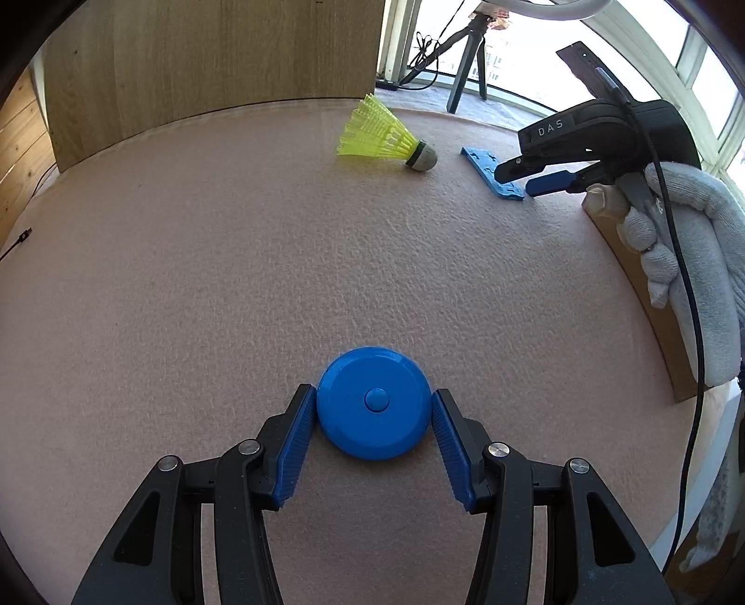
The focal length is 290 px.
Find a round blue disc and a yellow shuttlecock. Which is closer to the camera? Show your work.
Round blue disc: pixel (373, 399), depth ≈ 11.1 cm
Yellow shuttlecock: pixel (373, 133), depth ≈ 18.9 cm
Compare the depths: 11.1 < 18.9
Closer: round blue disc
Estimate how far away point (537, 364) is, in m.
0.149
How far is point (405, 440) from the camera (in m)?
0.108
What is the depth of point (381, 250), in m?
0.172
